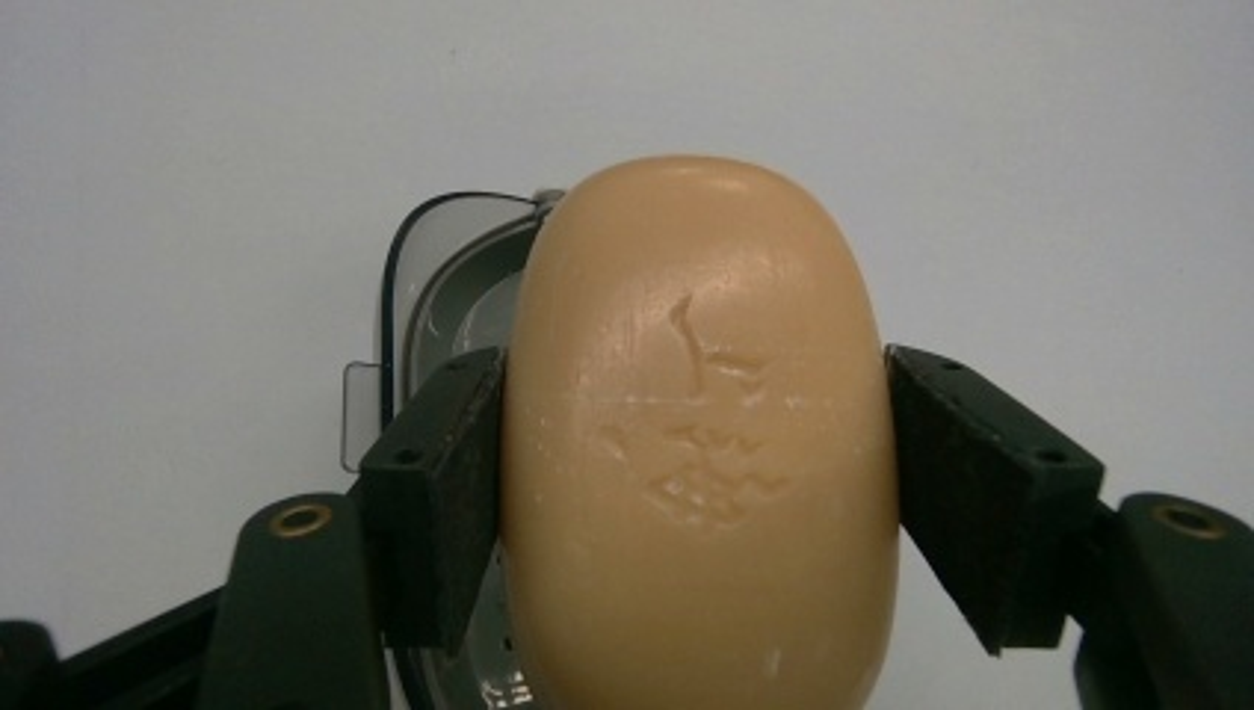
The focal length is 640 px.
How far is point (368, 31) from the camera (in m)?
0.260
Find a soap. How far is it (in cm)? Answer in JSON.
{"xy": [699, 474], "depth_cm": 7.7}
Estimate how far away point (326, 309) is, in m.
0.191
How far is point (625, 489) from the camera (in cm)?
7.7
